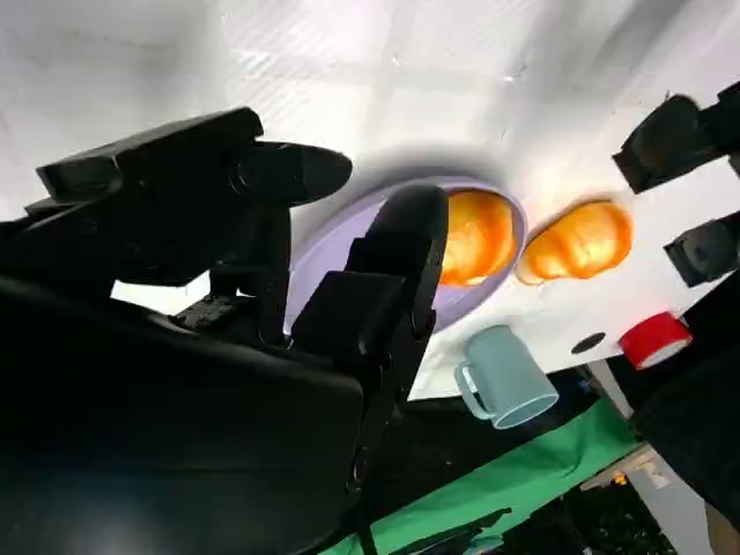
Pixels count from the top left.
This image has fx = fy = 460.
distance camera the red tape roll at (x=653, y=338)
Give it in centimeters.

68 centimeters

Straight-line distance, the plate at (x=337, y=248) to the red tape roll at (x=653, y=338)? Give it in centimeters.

58 centimeters

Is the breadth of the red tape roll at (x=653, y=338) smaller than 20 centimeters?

yes

